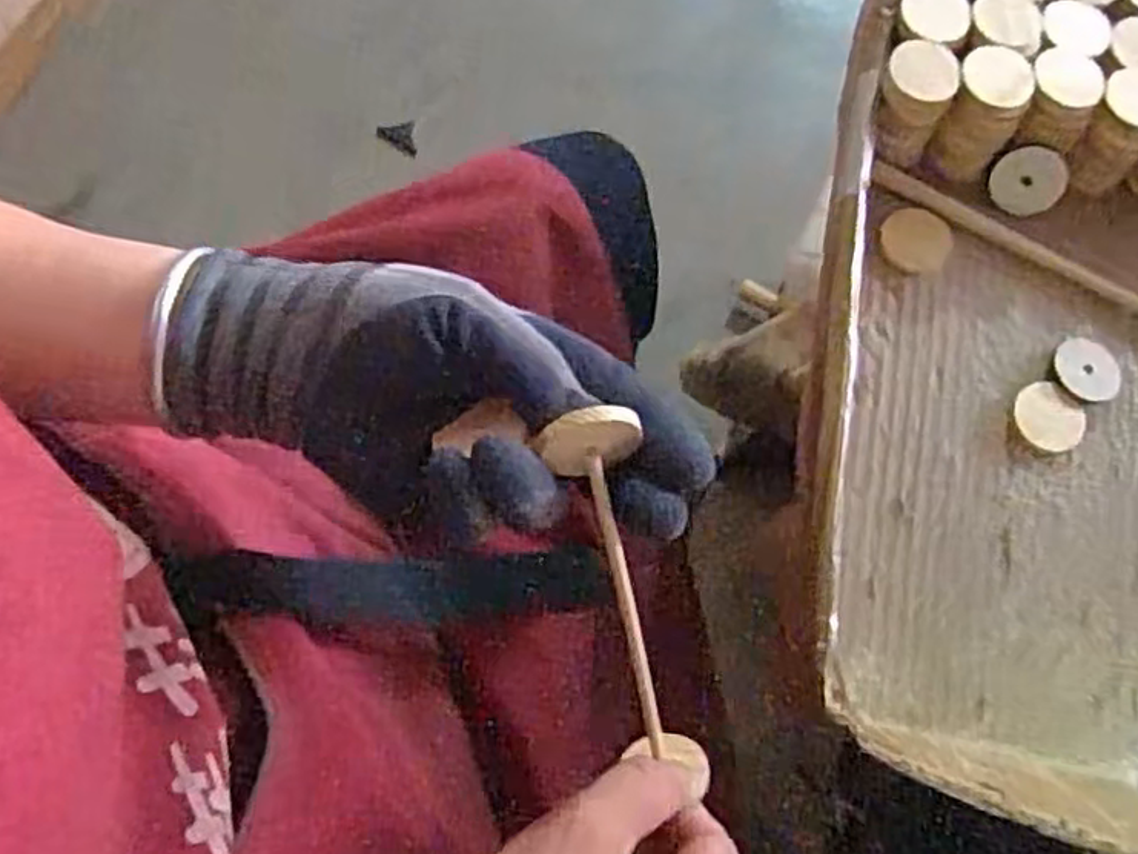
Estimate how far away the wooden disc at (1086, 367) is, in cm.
47.4
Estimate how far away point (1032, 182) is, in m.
0.49
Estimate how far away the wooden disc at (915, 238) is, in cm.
49.3
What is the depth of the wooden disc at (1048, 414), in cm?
46.5
